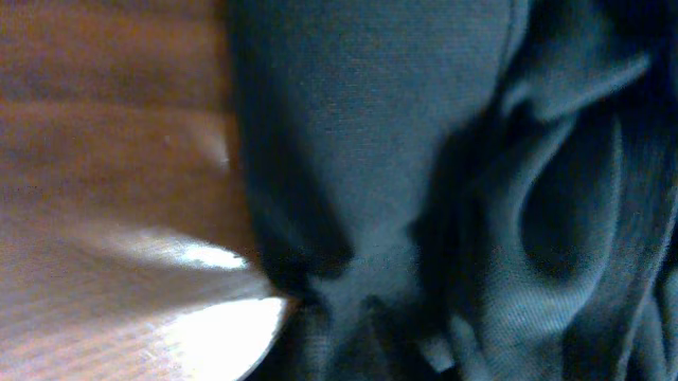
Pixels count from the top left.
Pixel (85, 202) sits 65 millimetres from the camera.
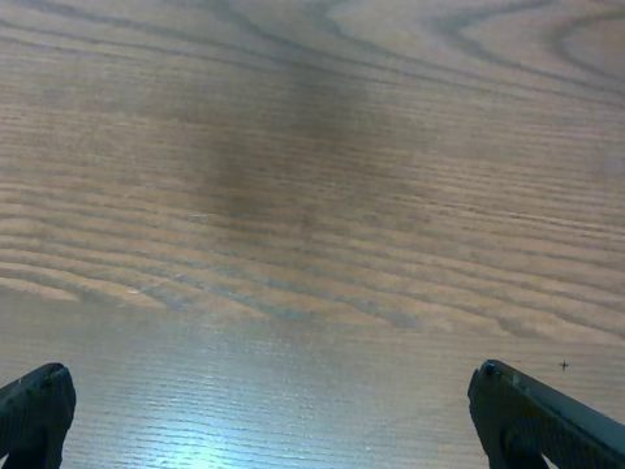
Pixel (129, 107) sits 315 millimetres from the camera.
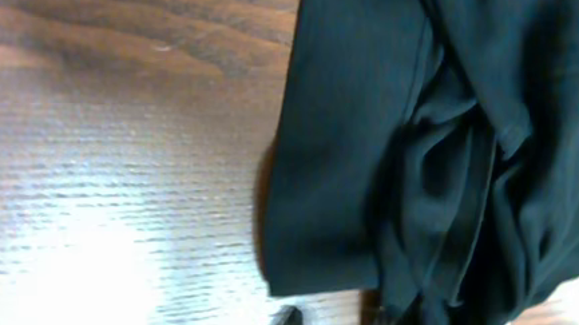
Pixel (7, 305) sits 186 millimetres from the camera.
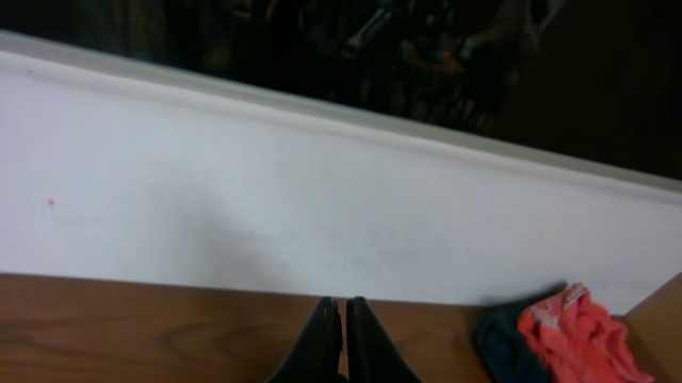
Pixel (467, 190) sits 560 millimetres from the camera.
